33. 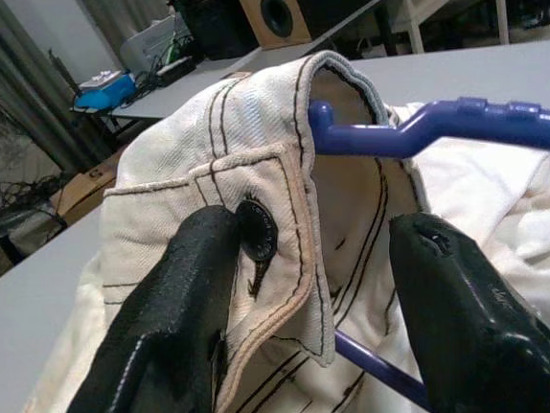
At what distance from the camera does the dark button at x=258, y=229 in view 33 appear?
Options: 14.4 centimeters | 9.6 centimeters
9.6 centimeters
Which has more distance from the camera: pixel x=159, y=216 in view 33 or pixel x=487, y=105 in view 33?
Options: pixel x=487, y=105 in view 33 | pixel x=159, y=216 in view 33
pixel x=159, y=216 in view 33
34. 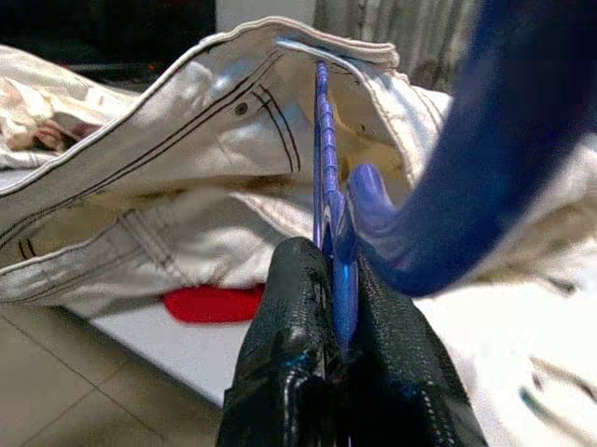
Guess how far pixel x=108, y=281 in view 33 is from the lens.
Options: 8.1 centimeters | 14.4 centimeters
14.4 centimeters
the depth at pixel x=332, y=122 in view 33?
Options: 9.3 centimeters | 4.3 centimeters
9.3 centimeters
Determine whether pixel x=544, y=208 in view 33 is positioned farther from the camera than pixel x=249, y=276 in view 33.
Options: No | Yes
Yes
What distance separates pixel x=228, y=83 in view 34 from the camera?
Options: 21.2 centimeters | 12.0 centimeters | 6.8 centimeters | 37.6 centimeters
21.2 centimeters
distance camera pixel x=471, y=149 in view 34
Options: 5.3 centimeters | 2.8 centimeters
5.3 centimeters
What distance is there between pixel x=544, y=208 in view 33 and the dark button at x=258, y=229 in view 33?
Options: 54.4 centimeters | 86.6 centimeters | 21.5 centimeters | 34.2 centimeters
21.5 centimeters
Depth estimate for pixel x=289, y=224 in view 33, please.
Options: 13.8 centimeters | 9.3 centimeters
9.3 centimeters
